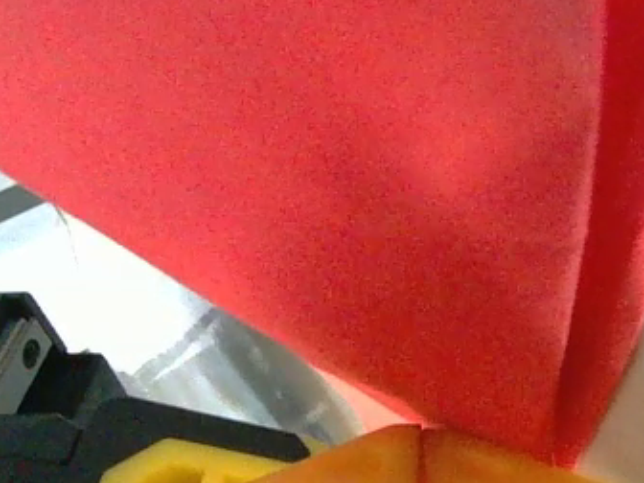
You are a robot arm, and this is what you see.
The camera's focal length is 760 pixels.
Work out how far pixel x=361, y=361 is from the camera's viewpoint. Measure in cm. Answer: about 10.0 cm
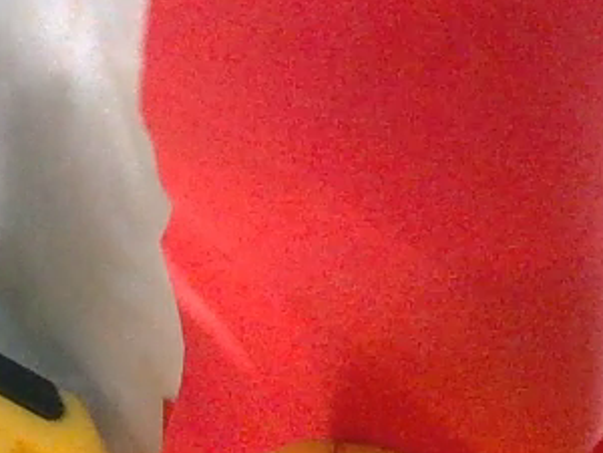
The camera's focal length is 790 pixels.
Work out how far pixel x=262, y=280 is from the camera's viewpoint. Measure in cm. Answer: about 9.0 cm
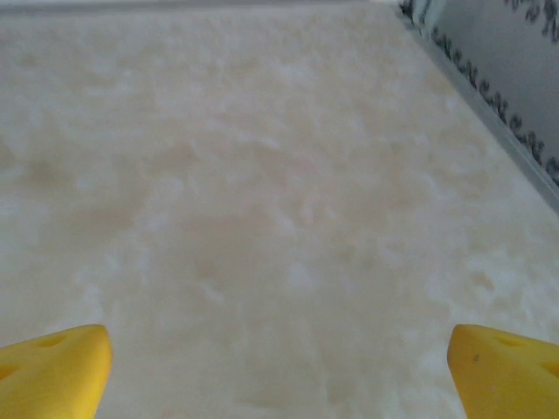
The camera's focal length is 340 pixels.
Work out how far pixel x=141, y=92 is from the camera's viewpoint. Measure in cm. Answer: about 28.3 cm
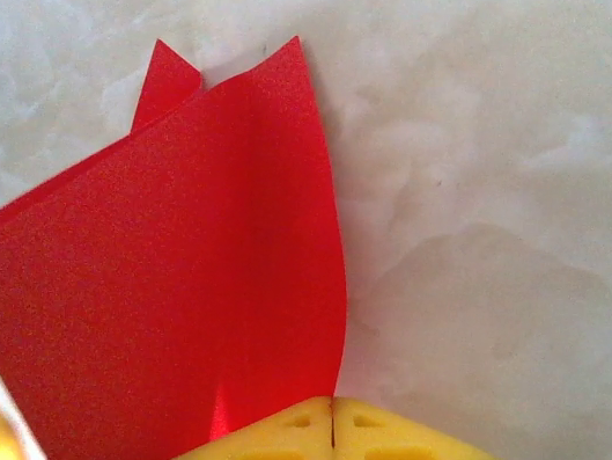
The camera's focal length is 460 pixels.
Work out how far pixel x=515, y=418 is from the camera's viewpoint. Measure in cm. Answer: about 8.4 cm
